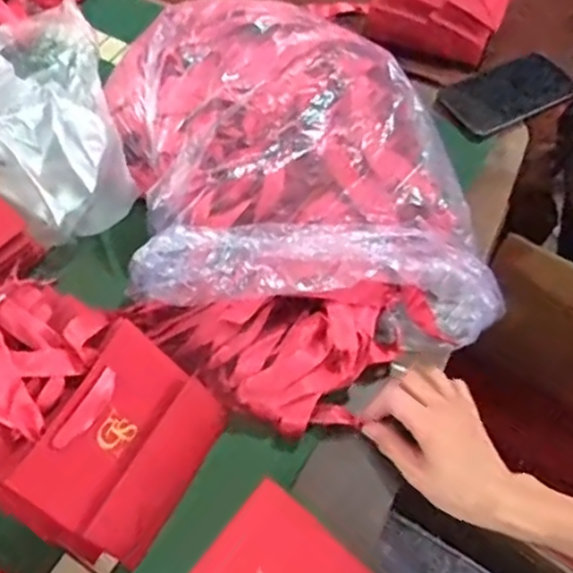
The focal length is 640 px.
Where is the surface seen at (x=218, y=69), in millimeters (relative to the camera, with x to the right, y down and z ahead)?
(-60, -193, 561)

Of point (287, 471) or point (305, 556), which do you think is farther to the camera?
point (287, 471)

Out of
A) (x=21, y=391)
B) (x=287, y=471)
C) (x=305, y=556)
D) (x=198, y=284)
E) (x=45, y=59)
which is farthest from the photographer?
(x=45, y=59)

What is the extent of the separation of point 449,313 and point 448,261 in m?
0.07

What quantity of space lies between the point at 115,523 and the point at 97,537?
0.050ft

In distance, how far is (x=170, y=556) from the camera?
0.57m

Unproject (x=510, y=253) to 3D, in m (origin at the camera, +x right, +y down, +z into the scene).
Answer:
(0.275, -0.042, 0.801)

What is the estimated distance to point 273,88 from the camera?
542mm

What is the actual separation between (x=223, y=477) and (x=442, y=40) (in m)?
0.55

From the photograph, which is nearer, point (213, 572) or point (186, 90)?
point (213, 572)

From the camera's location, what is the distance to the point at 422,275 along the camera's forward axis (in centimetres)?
53.6

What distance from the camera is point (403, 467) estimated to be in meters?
0.52

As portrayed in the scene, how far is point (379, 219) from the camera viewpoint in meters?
0.55

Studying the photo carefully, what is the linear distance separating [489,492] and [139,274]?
32.1 cm

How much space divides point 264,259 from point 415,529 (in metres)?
0.27

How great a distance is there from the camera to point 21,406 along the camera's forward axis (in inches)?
16.98

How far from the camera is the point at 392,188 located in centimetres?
60.2

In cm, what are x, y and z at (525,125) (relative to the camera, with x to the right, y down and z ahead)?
(26.9, -18.3, 73.2)

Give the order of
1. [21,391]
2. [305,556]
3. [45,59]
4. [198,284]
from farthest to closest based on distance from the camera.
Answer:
[45,59], [198,284], [305,556], [21,391]

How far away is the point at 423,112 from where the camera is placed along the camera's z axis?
60.0 cm

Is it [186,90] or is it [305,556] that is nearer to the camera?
[305,556]

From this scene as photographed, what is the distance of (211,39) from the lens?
0.58 meters

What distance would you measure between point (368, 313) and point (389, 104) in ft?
0.72
